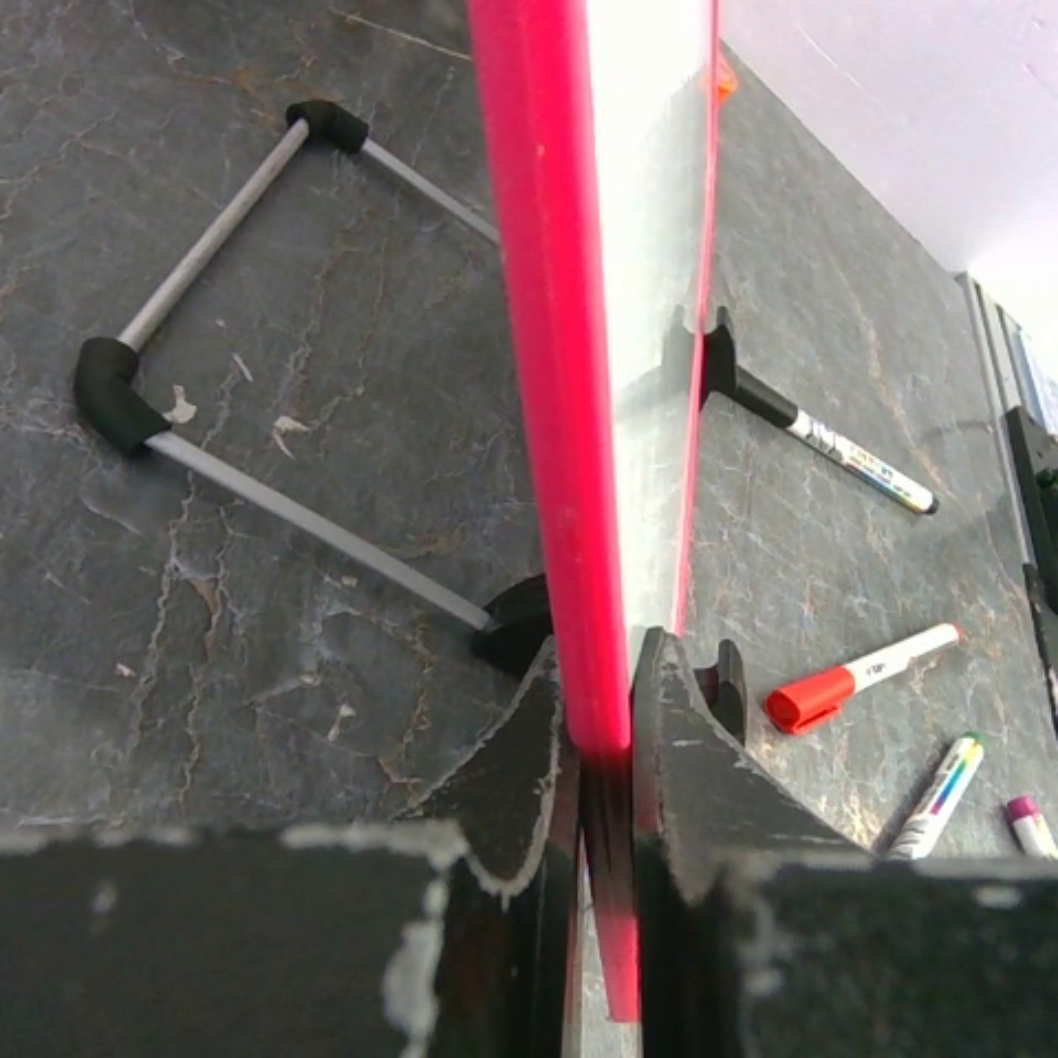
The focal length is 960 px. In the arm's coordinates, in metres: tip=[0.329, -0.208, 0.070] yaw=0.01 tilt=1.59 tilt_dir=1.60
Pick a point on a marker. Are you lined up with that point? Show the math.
Marker: pixel (968, 750)
Going straight down, the gripper lands at: (408, 809)
Error right in the picture ≈ 0.211 m
Error up in the picture ≈ 0.082 m
Picture right, in the arm's axes = (cos(yaw), sin(yaw)) = (cos(0.01), sin(0.01)) = (1.000, 0.010)
Picture up, in the arm's axes = (-sin(yaw), cos(yaw)) = (-0.010, 1.000)
Move = error right × picture right + error up × picture up = 0.211 × (1.000, 0.010) + 0.082 × (-0.010, 1.000) = (0.210, 0.084) m
Goal = tip + move = (0.329, -0.208) + (0.210, 0.084) = (0.539, -0.124) m
Length of the move = √(0.210² + 0.084²) = 0.226 m
Lined up (within 0.02 m)? 0.226 ≥ 0.02, so no
